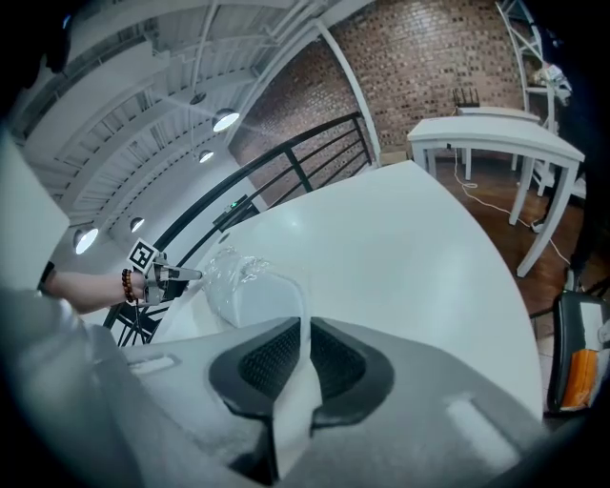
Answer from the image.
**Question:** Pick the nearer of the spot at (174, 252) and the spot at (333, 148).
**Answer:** the spot at (333, 148)

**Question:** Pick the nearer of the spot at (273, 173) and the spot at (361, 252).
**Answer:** the spot at (361, 252)

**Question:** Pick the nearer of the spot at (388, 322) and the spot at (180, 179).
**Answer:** the spot at (388, 322)

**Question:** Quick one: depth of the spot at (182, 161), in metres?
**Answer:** 3.53 metres

